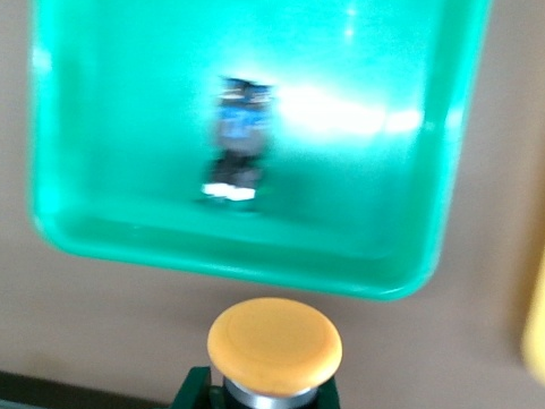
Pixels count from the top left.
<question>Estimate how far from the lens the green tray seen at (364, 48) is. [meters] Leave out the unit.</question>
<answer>0.26</answer>
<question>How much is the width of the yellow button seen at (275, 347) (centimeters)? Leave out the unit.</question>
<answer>4</answer>
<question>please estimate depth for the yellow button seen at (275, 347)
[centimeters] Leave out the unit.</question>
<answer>14</answer>
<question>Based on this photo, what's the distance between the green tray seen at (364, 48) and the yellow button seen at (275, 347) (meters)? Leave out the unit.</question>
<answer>0.20</answer>
